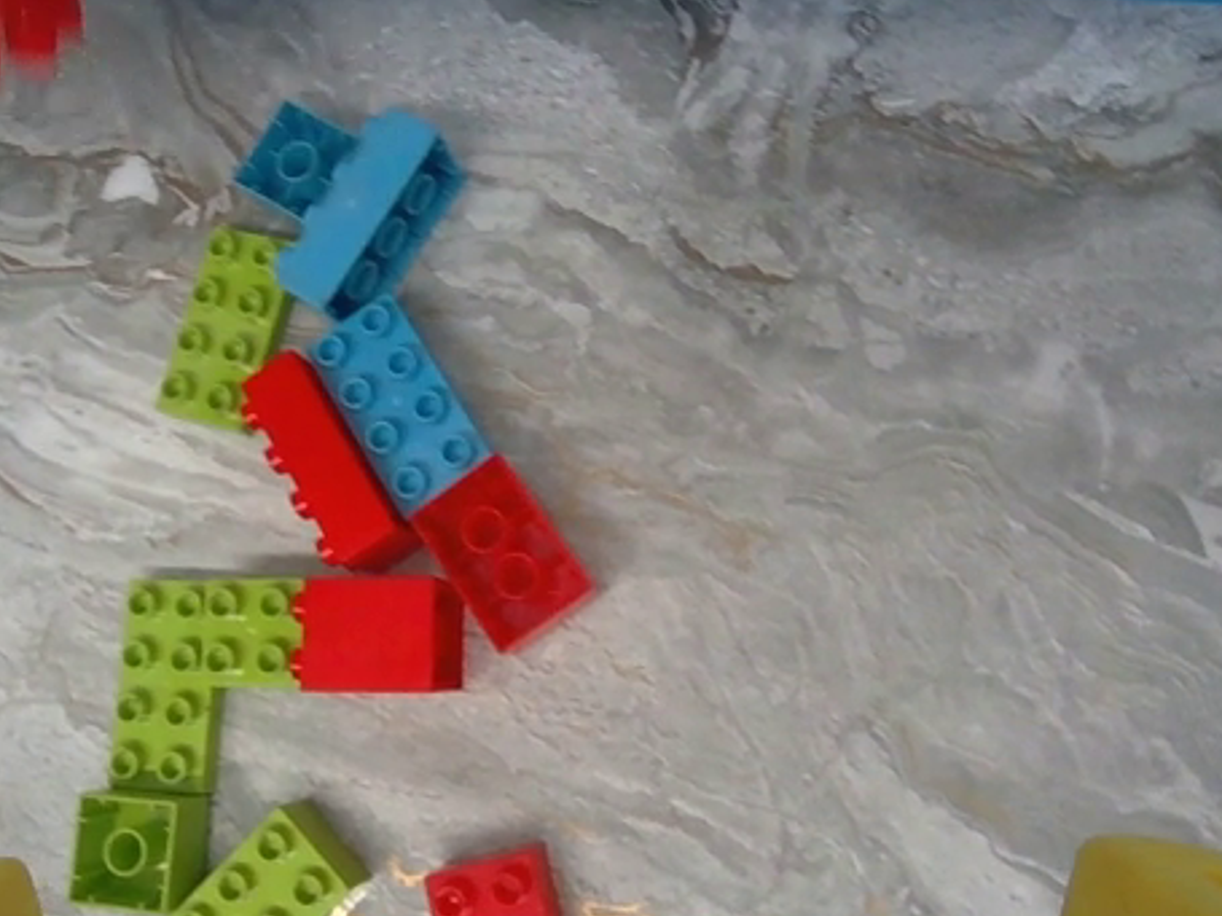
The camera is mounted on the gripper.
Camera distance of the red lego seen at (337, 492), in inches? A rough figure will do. Close to 12in.
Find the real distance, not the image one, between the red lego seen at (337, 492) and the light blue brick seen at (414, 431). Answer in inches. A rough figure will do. About 1in.
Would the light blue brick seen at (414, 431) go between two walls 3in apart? yes
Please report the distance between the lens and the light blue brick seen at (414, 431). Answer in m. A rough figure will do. 0.31m, roughly.
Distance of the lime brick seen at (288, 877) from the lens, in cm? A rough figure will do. Close to 29cm.
